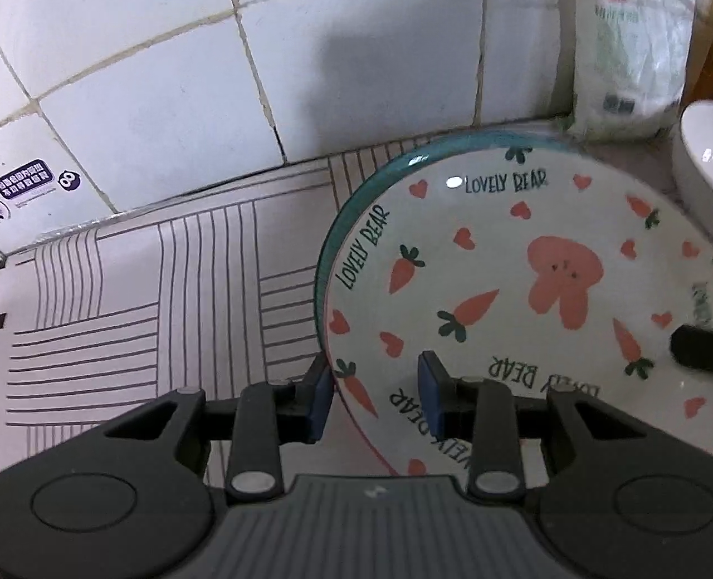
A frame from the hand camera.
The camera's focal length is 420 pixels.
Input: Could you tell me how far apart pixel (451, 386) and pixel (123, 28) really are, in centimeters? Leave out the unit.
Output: 24.4
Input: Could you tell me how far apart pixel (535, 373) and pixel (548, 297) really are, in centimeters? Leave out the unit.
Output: 3.8
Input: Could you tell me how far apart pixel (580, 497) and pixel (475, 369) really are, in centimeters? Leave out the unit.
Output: 11.1
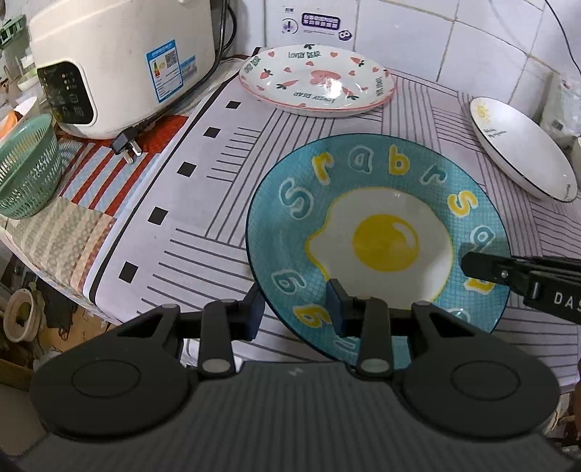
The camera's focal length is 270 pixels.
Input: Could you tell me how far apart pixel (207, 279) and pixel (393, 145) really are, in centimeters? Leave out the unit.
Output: 18.5
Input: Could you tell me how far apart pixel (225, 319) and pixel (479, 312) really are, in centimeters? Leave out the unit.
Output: 16.2
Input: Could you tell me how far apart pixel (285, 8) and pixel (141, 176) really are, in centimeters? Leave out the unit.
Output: 33.8
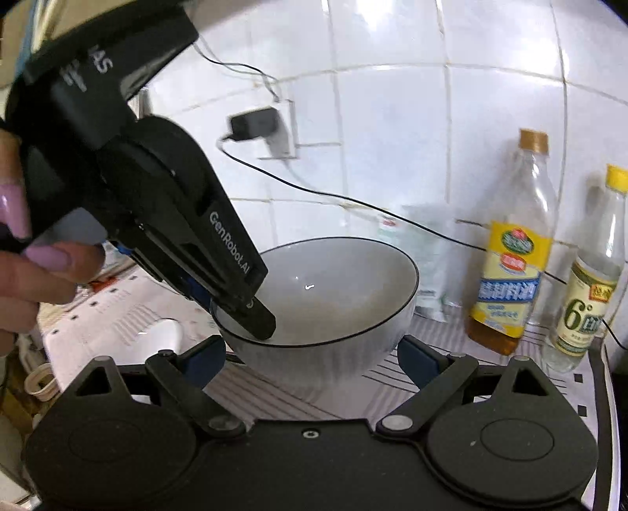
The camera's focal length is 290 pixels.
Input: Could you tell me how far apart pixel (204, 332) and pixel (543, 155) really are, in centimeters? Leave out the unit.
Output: 47.6
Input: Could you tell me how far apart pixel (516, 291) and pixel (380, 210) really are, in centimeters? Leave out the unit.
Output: 21.6
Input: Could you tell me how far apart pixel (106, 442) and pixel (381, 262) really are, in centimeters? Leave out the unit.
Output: 15.5
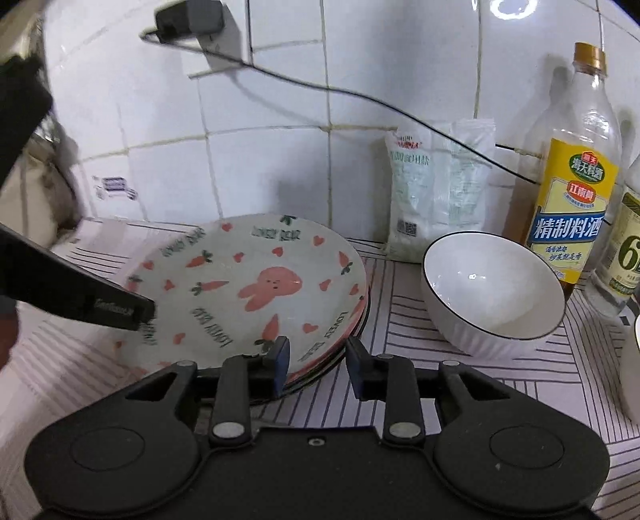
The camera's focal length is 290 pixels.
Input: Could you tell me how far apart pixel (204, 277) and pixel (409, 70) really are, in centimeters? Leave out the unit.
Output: 27.2
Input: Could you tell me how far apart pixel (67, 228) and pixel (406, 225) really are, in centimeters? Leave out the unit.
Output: 61.1
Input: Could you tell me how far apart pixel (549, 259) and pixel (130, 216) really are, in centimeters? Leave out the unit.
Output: 57.0
